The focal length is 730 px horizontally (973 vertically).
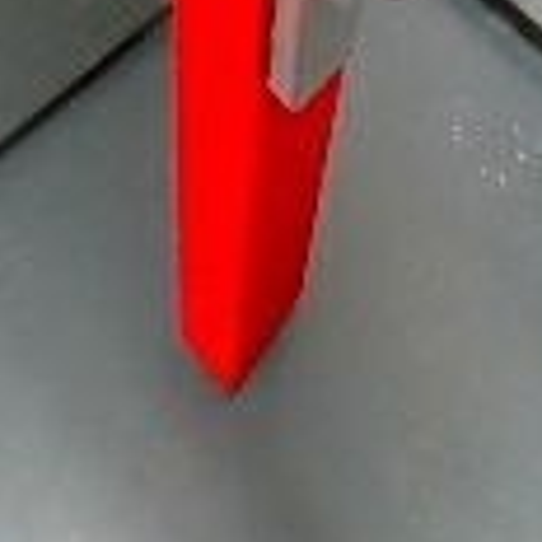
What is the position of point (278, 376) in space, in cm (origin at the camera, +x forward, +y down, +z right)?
(24.4, 2.5, 0.2)

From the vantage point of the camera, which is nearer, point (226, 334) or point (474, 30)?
point (226, 334)

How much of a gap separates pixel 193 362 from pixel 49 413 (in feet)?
0.16

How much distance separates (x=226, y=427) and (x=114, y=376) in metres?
0.04

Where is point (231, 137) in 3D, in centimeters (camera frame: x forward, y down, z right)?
(16.5, -2.3, -0.9)

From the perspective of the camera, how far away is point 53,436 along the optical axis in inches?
8.99

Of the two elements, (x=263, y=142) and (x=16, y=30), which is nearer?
(x=263, y=142)

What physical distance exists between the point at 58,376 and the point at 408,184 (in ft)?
0.45

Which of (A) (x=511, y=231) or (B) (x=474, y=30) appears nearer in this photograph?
(A) (x=511, y=231)

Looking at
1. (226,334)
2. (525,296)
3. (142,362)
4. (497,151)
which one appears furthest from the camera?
(497,151)

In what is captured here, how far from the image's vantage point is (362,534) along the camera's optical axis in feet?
0.75

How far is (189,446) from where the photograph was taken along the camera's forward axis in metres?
0.23

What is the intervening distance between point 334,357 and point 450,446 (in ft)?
0.14

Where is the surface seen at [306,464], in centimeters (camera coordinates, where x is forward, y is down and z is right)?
(23.4, 4.4, 1.0)

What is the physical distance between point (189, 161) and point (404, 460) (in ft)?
0.34

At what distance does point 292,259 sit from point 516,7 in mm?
153

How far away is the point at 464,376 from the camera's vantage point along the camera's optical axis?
25.1 centimetres

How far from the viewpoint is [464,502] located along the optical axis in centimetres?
23.5

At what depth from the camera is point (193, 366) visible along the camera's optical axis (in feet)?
0.80

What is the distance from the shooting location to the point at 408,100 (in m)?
0.29

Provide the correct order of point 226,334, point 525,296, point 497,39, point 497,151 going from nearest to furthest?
point 226,334
point 525,296
point 497,151
point 497,39

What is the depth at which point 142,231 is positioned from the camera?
0.851 ft

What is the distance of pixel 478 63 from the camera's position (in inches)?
12.08
